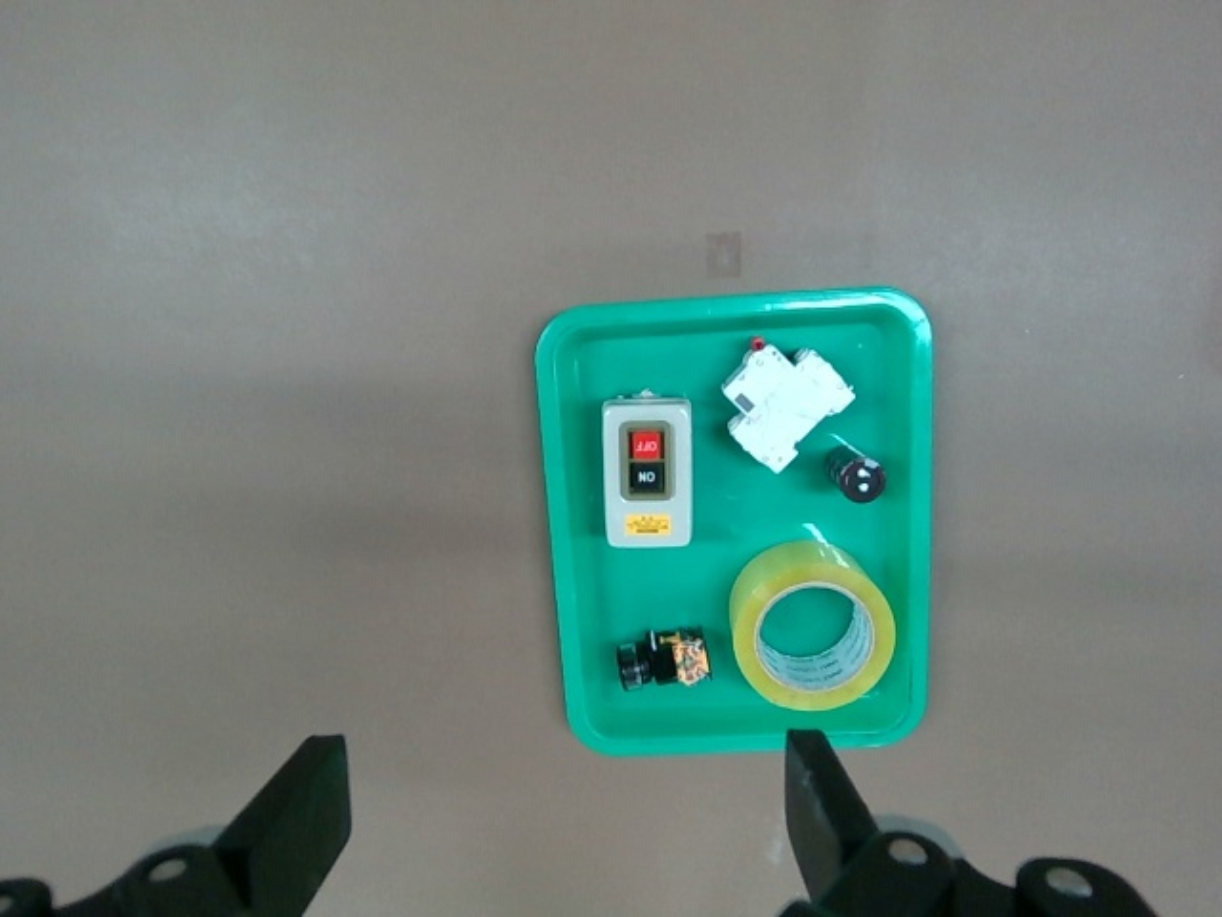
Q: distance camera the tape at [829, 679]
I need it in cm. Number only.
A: 52.5
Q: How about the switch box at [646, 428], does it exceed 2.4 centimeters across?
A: Yes.
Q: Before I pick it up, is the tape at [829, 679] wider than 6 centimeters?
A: Yes.
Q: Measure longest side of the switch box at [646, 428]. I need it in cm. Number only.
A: 10.2
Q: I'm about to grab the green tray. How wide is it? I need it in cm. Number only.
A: 26.3
